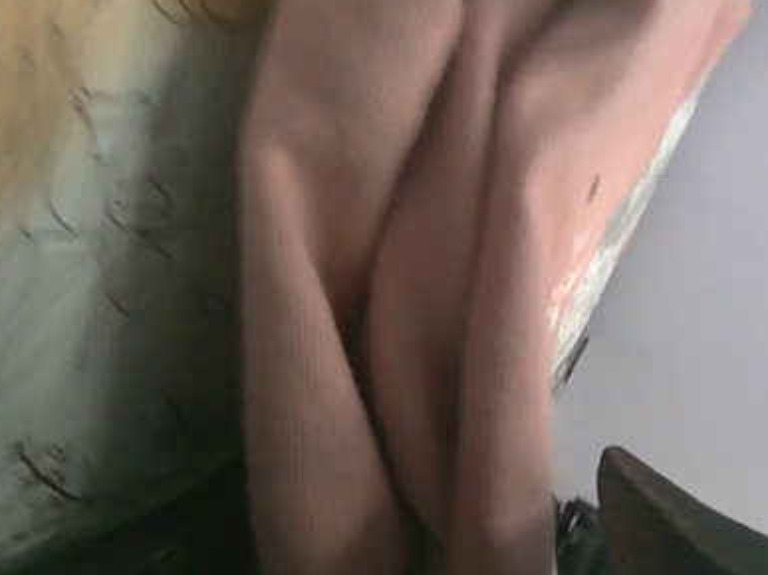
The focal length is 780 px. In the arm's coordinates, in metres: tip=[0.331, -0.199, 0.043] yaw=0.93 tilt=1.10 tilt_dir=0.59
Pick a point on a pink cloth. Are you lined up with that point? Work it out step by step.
Pink cloth: at (425, 238)
Where the gripper would land if lowered straight down: (310, 389)
Error right in the picture ≈ 0.007 m
Error up in the picture ≈ 0.065 m
Picture right, in the arm's axes = (cos(yaw), sin(yaw)) = (cos(0.93), sin(0.93)) = (0.598, 0.802)
Picture up, in the arm's axes = (-sin(yaw), cos(yaw)) = (-0.802, 0.598)
Move = error right × picture right + error up × picture up = 0.007 × (0.598, 0.802) + 0.065 × (-0.802, 0.598) = (-0.048, 0.044) m
New position = tip + move = (0.331, -0.199) + (-0.048, 0.044) = (0.283, -0.155) m
Length of the move = √((-0.048)² + 0.044²) = 0.065 m
Lined up (within 0.02 m)? 0.065 ≥ 0.02, so no
